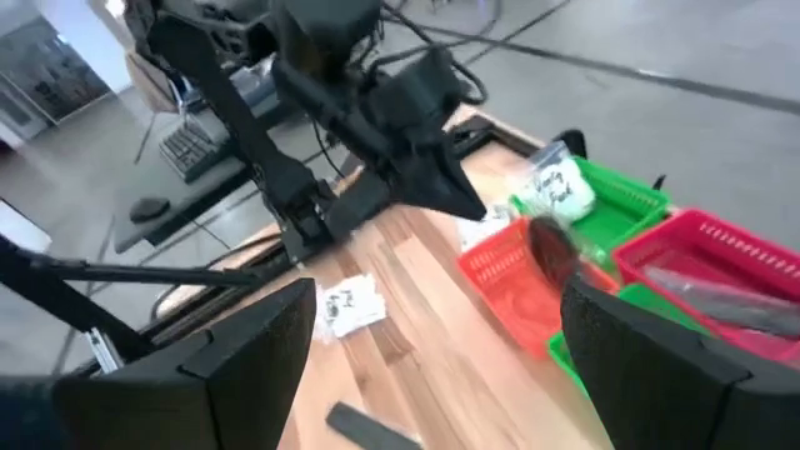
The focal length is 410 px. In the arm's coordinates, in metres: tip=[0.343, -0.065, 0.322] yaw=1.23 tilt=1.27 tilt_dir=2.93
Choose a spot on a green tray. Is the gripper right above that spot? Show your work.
Green tray: pixel (638, 294)
Going straight down, the gripper lands: below the image
Error right in the image ≈ 0.116 m
Error up in the image ≈ 0.183 m
Image right, in the arm's axes = (cos(yaw), sin(yaw)) = (cos(1.23), sin(1.23)) = (0.334, 0.942)
Image up, in the arm's axes = (-sin(yaw), cos(yaw)) = (-0.942, 0.334)
Move = error right * image right + error up * image up = 0.116 * (0.334, 0.942) + 0.183 * (-0.942, 0.334) = (-0.134, 0.170) m
Target = tip + move = (0.343, -0.065) + (-0.134, 0.170) = (0.209, 0.105) m
Length of the move = sqrt((-0.134)^2 + 0.170^2) = 0.216 m
Lined up (within 0.02 m)? 0.216 >= 0.02, so no
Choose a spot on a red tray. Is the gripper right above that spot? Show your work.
Red tray: pixel (695, 245)
Going straight down, the gripper lands: below the image
Error right in the image ≈ 0.200 m
Error up in the image ≈ 0.247 m
Image right, in the arm's axes = (cos(yaw), sin(yaw)) = (cos(1.23), sin(1.23)) = (0.334, 0.942)
Image up, in the arm's axes = (-sin(yaw), cos(yaw)) = (-0.942, 0.334)
Move = error right * image right + error up * image up = 0.200 * (0.334, 0.942) + 0.247 * (-0.942, 0.334) = (-0.166, 0.271) m
Target = tip + move = (0.343, -0.065) + (-0.166, 0.271) = (0.177, 0.206) m
Length of the move = sqrt((-0.166)^2 + 0.271^2) = 0.318 m
Lined up (within 0.02 m)? 0.318 >= 0.02, so no
